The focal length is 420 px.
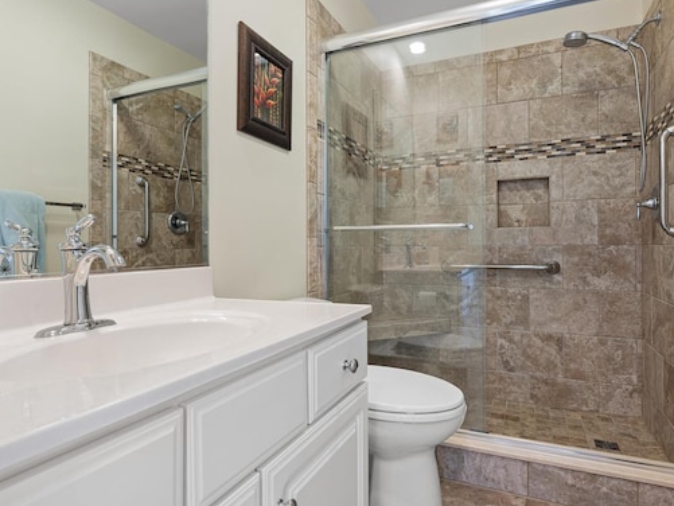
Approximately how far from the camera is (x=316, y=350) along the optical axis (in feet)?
2.87

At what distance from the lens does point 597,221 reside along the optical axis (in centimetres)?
234

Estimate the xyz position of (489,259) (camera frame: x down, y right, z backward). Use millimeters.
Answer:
(36, 989, -2632)

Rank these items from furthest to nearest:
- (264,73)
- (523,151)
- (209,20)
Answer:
1. (523,151)
2. (264,73)
3. (209,20)

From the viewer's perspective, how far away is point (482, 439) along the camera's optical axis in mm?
1755

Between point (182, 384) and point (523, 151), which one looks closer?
point (182, 384)

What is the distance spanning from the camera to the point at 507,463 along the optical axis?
5.43 feet

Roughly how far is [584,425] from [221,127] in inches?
91.6

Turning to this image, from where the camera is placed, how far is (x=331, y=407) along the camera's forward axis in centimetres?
94

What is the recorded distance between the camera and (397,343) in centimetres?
205

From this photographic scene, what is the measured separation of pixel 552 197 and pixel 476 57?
106 cm

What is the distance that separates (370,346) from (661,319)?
1402 mm

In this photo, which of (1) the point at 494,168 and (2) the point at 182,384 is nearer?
(2) the point at 182,384

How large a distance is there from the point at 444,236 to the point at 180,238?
1192mm

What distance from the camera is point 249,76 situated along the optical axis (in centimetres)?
149

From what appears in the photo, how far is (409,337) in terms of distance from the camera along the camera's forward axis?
203cm

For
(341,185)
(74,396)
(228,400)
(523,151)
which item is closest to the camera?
(74,396)

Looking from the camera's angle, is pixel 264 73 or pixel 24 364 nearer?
pixel 24 364

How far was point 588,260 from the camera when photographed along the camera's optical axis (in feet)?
7.79

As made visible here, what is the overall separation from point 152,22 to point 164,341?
2.88 ft

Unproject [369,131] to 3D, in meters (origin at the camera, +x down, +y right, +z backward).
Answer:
(-0.63, 0.17, -2.09)

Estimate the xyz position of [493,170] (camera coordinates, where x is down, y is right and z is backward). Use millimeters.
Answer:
(-539, 1017, -2603)

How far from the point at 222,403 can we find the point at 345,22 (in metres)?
2.27
